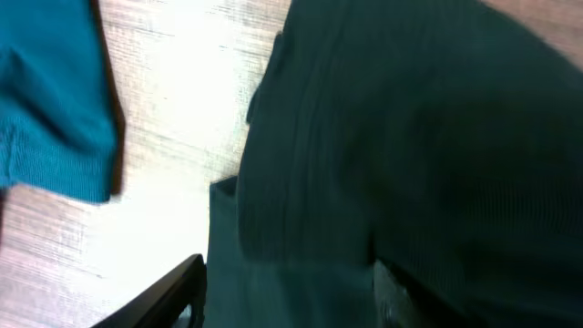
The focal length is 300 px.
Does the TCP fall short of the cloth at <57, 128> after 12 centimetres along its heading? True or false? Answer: False
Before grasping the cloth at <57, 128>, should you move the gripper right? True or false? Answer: False
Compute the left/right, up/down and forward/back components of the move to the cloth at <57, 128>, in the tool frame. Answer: Left 10.8 centimetres, up 2.8 centimetres, forward 5.8 centimetres
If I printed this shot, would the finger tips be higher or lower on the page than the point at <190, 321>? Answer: Higher
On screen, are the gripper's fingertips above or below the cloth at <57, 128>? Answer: Below
